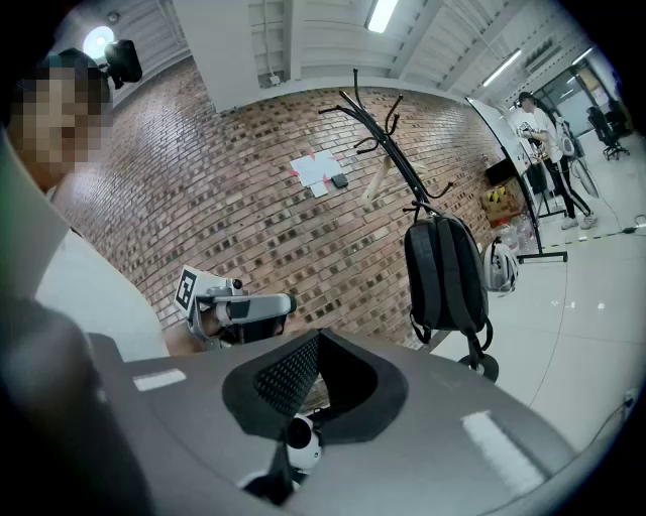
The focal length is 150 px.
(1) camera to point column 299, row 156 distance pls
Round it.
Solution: 92 centimeters
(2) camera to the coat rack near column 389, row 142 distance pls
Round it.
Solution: 54 centimeters
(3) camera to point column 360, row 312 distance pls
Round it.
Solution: 91 centimeters
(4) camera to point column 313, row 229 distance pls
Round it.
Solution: 90 centimeters
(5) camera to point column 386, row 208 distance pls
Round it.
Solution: 98 centimeters
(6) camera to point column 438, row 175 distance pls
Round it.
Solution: 109 centimeters
